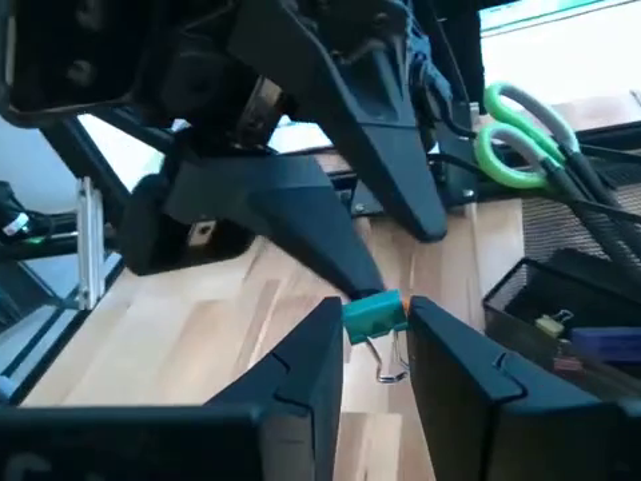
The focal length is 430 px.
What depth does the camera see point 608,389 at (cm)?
Depth: 24.3 centimeters.

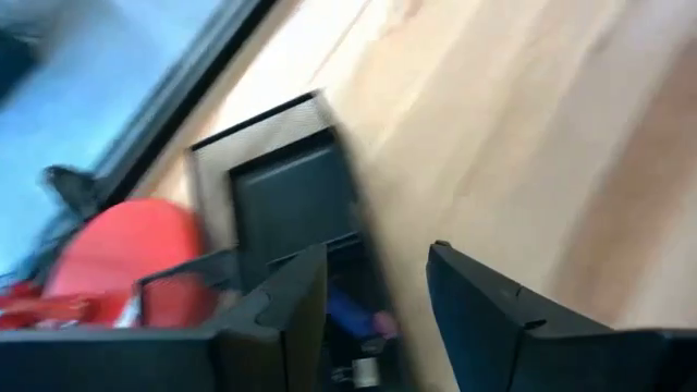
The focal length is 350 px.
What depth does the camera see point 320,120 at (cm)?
Depth: 28.7 centimeters.

